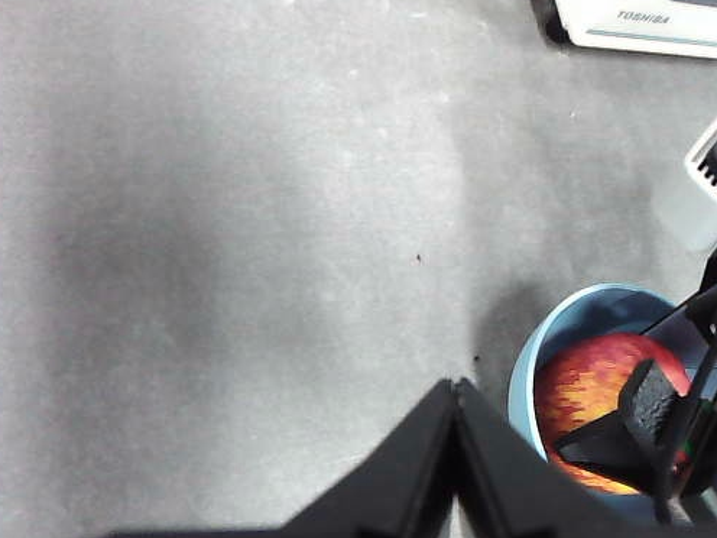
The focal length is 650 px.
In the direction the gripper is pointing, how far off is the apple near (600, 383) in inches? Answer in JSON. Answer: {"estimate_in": 5.9}
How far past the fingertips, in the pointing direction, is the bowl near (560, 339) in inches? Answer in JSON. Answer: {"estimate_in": 7.3}
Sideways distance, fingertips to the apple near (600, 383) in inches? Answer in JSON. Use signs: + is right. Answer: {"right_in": 2.5}
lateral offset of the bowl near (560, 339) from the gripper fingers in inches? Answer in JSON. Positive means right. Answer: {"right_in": 2.0}
